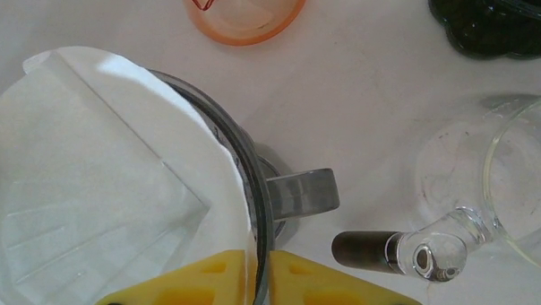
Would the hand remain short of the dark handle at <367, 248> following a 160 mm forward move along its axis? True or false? False.
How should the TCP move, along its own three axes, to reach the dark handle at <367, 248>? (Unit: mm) Move 58 mm right, 61 mm down and 72 mm forward.
